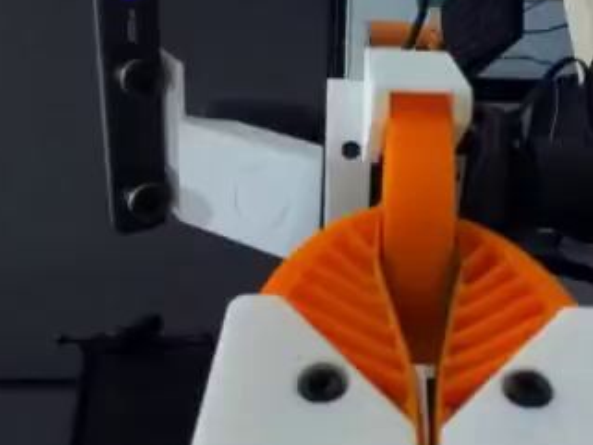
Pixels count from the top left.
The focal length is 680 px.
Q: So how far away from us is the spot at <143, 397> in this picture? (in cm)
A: Roughly 218 centimeters.
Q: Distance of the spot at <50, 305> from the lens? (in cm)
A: Roughly 242 centimeters.
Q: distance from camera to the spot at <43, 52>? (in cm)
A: Roughly 266 centimeters.
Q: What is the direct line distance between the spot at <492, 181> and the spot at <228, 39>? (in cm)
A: Roughly 252 centimeters.
